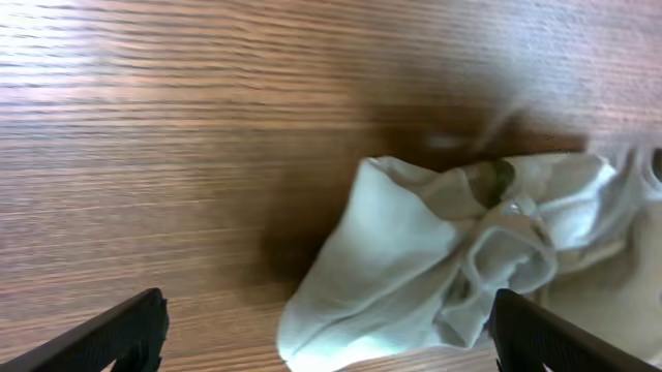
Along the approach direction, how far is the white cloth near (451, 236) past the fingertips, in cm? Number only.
4.5
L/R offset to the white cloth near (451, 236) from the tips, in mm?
50 to the right
